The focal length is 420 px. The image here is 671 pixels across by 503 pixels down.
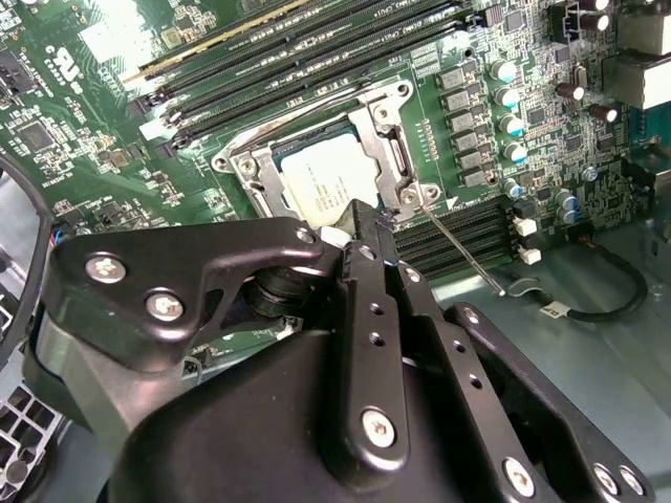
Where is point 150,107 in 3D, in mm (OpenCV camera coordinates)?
(-79, -61, 178)

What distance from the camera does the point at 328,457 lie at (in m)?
0.06

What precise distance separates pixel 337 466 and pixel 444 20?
178mm

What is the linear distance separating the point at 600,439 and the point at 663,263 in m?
0.15

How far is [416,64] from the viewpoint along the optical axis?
186mm

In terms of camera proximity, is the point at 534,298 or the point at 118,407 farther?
the point at 534,298

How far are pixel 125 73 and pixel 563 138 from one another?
0.21 metres

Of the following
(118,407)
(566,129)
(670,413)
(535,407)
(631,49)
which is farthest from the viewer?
(566,129)

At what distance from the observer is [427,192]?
0.724 ft

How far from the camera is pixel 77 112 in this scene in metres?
0.19

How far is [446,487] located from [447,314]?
5.7 centimetres

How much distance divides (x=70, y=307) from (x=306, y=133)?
149 millimetres

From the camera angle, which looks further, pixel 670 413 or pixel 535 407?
pixel 670 413

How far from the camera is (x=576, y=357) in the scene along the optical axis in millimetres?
190

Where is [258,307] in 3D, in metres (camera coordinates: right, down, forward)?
(-0.019, 0.015, 0.106)

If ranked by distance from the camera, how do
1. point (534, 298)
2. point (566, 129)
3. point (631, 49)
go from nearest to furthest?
1. point (631, 49)
2. point (566, 129)
3. point (534, 298)

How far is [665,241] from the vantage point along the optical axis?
0.624ft

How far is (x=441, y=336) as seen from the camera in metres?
0.09

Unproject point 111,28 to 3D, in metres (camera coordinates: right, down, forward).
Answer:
(-0.093, -0.093, 0.172)

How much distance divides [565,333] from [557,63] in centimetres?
12.8

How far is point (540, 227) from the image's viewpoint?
236 mm

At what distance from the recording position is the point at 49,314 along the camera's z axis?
0.07 meters

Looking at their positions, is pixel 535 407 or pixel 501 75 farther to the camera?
pixel 501 75
